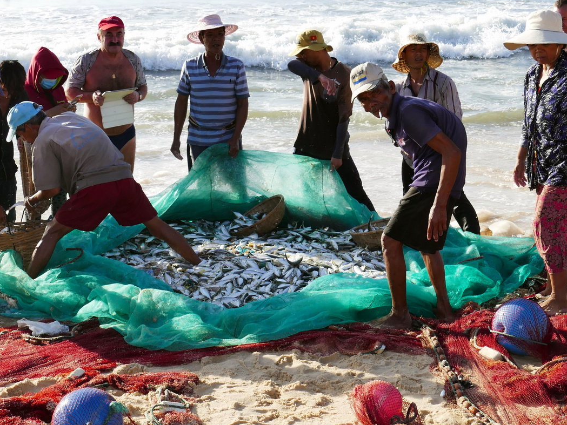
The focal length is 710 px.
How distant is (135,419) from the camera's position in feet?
12.0

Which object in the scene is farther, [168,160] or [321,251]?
[168,160]

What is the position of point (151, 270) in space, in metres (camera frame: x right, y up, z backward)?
(-1.07, -0.47, -5.67)

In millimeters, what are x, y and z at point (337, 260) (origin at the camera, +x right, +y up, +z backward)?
(433, -388, -5825)

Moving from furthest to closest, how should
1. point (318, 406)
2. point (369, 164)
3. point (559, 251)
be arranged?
1. point (369, 164)
2. point (559, 251)
3. point (318, 406)

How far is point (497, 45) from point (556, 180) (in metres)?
14.8

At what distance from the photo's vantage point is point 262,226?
620 centimetres

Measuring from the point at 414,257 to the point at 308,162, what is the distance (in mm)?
1338

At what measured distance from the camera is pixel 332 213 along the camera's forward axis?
256 inches

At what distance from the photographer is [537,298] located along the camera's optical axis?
526 centimetres

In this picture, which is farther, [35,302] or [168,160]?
[168,160]

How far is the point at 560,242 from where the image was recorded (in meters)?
4.86

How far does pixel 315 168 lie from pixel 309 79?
0.80 m

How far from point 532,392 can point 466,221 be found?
2.59m

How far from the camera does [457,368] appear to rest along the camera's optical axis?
4307 mm

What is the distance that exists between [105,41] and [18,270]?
8.10 feet

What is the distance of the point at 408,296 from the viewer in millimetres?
5021

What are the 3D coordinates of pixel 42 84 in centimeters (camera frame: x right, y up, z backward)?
(-218, 116, -629)

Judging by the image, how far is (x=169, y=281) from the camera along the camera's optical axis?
18.1 ft

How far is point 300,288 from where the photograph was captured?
5.47 meters

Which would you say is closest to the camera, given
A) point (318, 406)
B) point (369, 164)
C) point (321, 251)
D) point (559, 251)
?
point (318, 406)

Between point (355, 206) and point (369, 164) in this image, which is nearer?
point (355, 206)

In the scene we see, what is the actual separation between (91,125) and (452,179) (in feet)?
8.90
